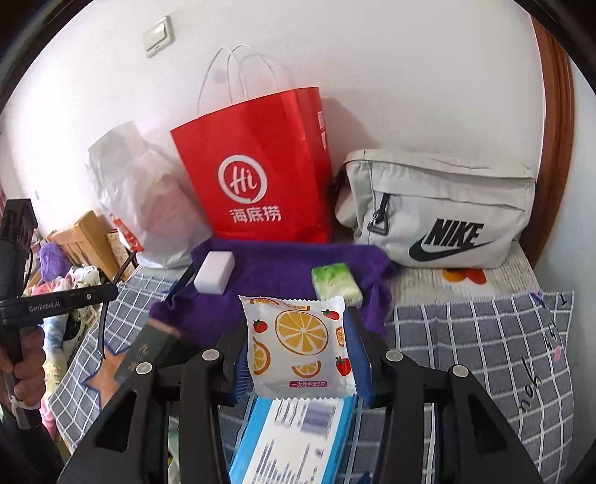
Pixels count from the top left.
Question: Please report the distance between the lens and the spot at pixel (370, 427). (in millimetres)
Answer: 183 mm

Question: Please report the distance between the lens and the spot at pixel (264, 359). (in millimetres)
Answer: 91 mm

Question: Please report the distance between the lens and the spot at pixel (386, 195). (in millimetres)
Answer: 302 mm

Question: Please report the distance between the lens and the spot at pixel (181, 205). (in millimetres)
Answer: 409 mm

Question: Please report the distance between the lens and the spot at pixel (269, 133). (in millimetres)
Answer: 278 mm

